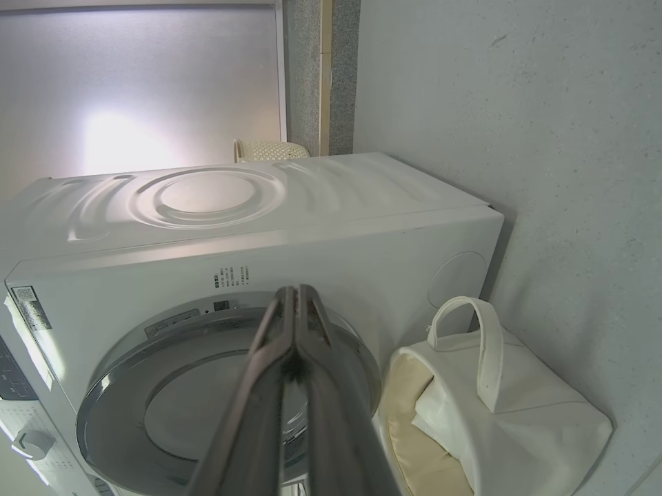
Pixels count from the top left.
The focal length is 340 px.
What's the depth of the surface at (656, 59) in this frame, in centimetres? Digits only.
37.3
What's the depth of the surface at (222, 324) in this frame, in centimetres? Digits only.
43.6
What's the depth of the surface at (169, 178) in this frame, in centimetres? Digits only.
61.8
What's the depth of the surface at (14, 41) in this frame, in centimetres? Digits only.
90.4
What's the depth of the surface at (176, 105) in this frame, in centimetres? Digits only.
115.6
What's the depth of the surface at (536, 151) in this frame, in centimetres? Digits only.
52.9
